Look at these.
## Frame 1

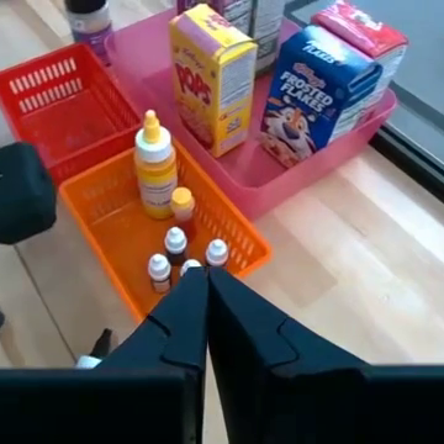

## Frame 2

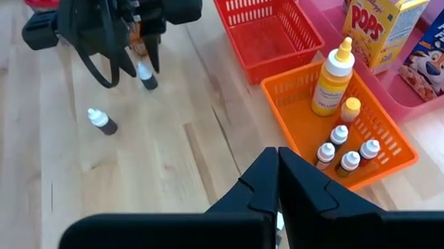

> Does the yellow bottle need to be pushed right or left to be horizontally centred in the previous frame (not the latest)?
Right
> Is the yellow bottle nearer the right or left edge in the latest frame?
Right
